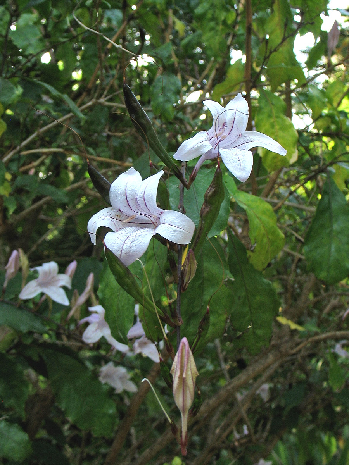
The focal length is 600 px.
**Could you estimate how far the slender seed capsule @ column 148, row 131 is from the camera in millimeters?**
around 209 mm

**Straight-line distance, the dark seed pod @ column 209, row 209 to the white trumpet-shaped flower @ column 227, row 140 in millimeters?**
around 39 mm

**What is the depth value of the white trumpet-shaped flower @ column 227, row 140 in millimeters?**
around 222 mm

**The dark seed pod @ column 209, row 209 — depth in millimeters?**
around 195 mm

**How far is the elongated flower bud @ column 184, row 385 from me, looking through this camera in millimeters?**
around 181 mm

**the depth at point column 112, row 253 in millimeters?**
around 187 mm

